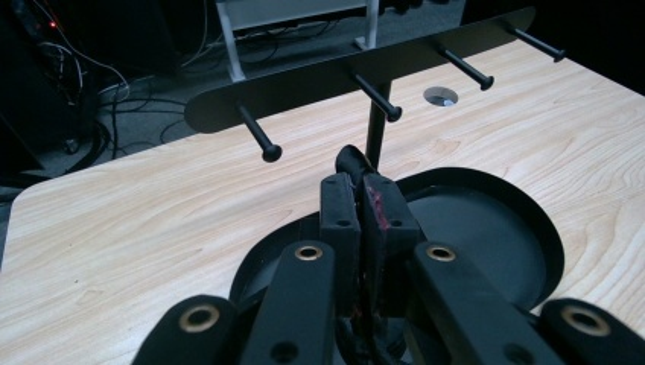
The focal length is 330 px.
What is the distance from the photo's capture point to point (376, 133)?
241mm

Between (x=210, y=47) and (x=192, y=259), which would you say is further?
(x=210, y=47)

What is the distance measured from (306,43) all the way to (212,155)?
5.566 feet

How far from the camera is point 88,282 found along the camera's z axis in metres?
0.30

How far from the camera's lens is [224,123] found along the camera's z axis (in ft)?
0.54

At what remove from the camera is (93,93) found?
4.912 feet

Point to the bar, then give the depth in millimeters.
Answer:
(327, 75), 176 millimeters

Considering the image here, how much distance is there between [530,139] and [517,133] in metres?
0.02

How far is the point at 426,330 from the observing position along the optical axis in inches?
2.72

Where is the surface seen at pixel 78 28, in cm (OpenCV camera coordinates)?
(-110.2, -69.9, 147.6)

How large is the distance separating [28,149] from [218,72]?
882 millimetres

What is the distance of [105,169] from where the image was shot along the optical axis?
15.68 inches

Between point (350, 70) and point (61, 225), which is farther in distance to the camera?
point (61, 225)

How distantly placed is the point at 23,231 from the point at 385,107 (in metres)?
0.40

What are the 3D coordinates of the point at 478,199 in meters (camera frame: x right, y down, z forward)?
(0.166, 0.018, 0.352)

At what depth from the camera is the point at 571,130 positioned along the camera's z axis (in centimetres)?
42.5

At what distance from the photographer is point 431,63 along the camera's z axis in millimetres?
210
